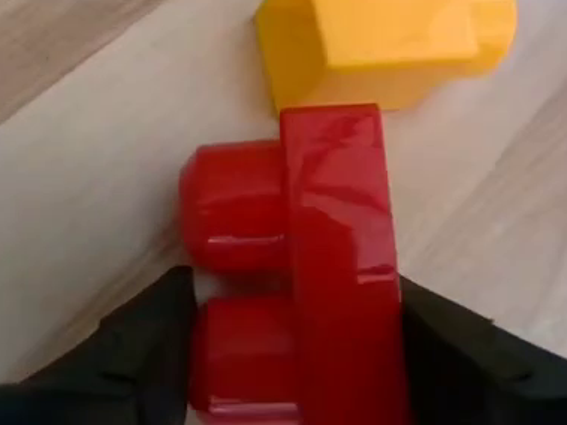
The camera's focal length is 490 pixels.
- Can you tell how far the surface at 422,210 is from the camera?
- 13 cm.
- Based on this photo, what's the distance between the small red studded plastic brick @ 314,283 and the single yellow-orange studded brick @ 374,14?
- Somewhere around 5 cm.
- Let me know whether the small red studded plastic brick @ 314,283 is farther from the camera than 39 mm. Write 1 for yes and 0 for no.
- 1
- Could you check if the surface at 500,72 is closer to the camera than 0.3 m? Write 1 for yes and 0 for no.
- 1
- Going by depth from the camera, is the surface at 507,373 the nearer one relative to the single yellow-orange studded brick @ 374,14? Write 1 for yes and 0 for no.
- 1
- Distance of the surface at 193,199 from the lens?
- Around 9 cm.
